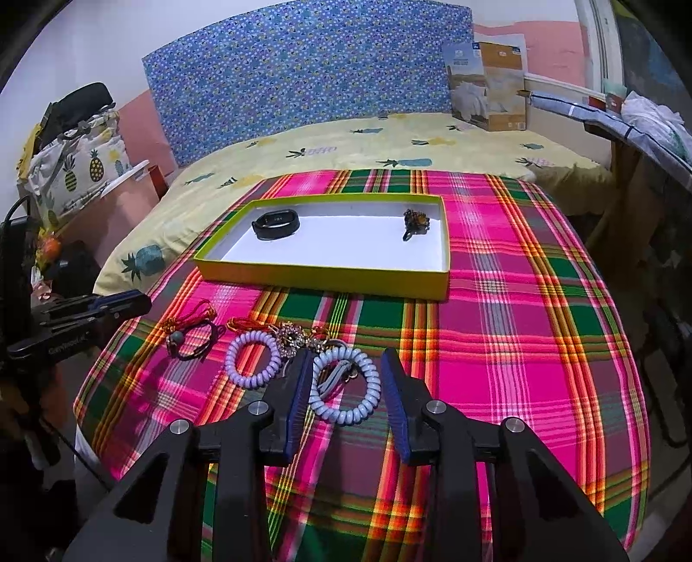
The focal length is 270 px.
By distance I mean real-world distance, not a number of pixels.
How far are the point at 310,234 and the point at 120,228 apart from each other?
994mm

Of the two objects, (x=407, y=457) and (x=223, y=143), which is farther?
(x=223, y=143)

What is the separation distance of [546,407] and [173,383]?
30.7cm

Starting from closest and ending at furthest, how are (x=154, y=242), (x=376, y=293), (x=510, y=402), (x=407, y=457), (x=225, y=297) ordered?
(x=407, y=457), (x=510, y=402), (x=376, y=293), (x=225, y=297), (x=154, y=242)

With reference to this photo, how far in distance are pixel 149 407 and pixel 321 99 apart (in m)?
1.541

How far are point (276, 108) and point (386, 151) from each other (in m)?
0.822

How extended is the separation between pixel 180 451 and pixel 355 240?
0.283 meters

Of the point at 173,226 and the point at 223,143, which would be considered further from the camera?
the point at 223,143

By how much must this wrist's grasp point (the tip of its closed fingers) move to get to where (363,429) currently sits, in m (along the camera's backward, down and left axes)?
(-0.027, 0.054, -0.011)

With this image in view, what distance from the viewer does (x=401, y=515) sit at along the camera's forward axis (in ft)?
0.355

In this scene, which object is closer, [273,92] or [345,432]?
[345,432]

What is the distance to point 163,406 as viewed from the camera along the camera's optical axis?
0.178m

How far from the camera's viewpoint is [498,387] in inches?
6.26

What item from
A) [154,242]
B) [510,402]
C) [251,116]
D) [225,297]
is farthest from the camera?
[251,116]

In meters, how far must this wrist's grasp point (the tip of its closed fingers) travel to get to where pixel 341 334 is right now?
0.088

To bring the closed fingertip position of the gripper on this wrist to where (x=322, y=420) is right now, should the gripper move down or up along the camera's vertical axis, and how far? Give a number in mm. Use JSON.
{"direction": "down", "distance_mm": 52}

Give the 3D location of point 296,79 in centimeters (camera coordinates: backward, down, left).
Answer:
(-108.7, -113.6, 26.0)

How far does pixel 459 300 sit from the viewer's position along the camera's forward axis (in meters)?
0.223

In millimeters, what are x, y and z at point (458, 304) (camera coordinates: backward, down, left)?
(-221, 12, -101)

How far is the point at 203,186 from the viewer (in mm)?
850

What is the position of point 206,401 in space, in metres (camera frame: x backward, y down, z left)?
(-0.181, 0.090, 0.112)

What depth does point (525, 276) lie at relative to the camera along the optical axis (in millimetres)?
230

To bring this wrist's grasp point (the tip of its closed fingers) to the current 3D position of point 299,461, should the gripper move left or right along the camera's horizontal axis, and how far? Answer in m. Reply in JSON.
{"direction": "left", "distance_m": 0.029}

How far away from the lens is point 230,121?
1.175m

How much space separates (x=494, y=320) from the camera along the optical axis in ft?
0.666

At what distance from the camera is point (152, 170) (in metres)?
1.042

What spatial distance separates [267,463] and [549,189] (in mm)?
937
